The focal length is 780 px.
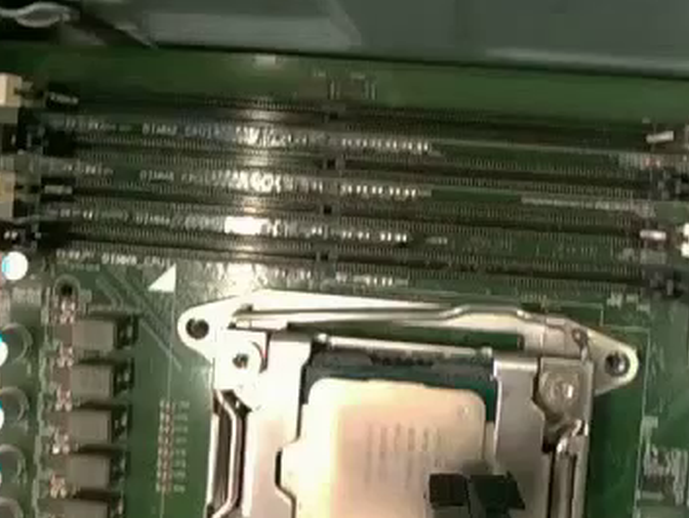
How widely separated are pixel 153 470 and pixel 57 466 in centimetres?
2.3

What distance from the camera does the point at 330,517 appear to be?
17.6 centimetres

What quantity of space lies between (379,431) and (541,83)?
0.085 metres

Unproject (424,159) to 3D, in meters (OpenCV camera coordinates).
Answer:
(0.018, -0.022, 0.172)

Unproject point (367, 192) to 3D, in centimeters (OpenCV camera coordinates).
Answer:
(0.6, -1.5, 17.4)

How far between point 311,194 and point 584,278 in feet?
0.210

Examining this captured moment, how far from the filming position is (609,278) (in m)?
0.166

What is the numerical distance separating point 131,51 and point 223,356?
74 mm

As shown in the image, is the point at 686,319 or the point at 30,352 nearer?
the point at 686,319

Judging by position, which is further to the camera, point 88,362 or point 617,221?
point 88,362

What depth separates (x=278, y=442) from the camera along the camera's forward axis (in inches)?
7.08

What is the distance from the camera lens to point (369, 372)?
0.175 meters

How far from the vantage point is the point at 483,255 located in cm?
17.1

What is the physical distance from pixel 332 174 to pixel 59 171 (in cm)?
6.4

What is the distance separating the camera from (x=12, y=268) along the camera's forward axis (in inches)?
7.46

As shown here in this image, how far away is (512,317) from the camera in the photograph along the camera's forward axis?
171mm

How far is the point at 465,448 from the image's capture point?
0.559ft

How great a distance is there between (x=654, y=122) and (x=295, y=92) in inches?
3.17

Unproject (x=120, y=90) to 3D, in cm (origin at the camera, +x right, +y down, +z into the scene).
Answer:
(-5.2, -3.9, 18.3)

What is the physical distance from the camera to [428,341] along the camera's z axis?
6.85 inches
